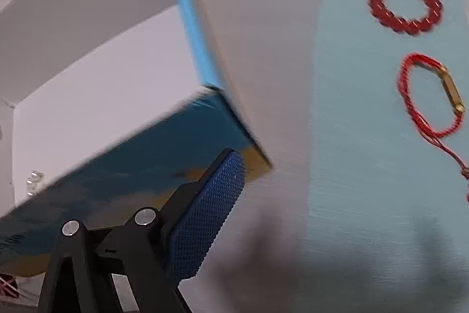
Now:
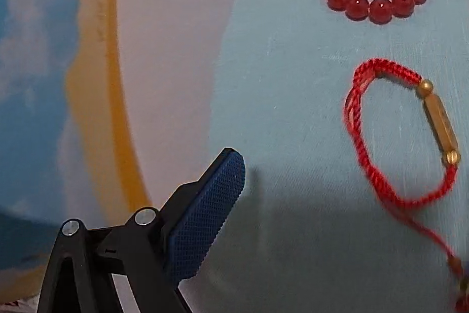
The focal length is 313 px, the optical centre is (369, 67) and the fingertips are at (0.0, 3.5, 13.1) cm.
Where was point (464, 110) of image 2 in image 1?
[465, 86]
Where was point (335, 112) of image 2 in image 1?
[391, 82]
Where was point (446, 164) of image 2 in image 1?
[456, 112]
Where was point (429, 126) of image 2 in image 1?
[445, 91]
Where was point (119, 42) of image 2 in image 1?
[218, 39]
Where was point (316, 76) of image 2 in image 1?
[377, 62]
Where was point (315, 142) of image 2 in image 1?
[380, 98]
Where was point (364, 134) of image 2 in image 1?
[409, 93]
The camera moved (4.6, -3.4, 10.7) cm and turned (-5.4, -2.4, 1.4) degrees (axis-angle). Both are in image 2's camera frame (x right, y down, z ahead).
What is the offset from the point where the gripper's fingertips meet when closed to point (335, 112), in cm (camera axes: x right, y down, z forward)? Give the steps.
Same point in image 1: (391, 82)
Lens distortion: small
With the camera's turn undone = (391, 82) rotated by (5.4, 2.4, -1.4) degrees = (404, 52)
Parallax in x = 404 − 335 = 69 px
Pixels from centre = 404 − 369 = 35 px
Depth = (focal length × move right − pixels from centre × move ahead) ÷ parallax = (313 × 4.6 − 35 × 10.7) ÷ 69 = (1439.8 − 374.5) ÷ 69 = 1065.3 ÷ 69 = 15.4 cm
Right of the camera = (x − centre x) × depth ÷ focal length = (335 − 369) × 15.4 ÷ 313 = -1.7 cm
Down from the camera = (y − centre y) × depth ÷ focal length = (112 − 67) × 15.4 ÷ 313 = 2.2 cm
Offset = (right, down, depth) − fingertips = (-1.7, 2.2, 15.4) − (0.0, 3.5, 13.1) = (-1.7, -1.3, 2.3) cm
Between the fingers? no
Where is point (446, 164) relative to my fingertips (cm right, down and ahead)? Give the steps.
Same point in image 1: (456, 112)
Lens distortion: small
With the camera's turn undone = (456, 112) rotated by (5.4, 2.4, -1.4) degrees = (470, 80)
Parallax in y = 80 − 164 = -84 px
Pixels from centre = 80 − 67 = 13 px
Depth = (focal length × move down − pixels from centre × move ahead) ÷ parallax = (313 × (-3.4) − 13 × 10.7) ÷ (-84) = (-1064.2 − 139.1) ÷ (-84) = -1203.3 ÷ (-84) = 14.3 cm
Right of the camera ≈ 3.7 cm
Down from the camera ≈ 4.7 cm
Offset = (right, down, depth) − fingertips = (3.7, 4.7, 14.3) − (0.0, 3.5, 13.1) = (3.7, 1.2, 1.2) cm
Between the fingers? maybe
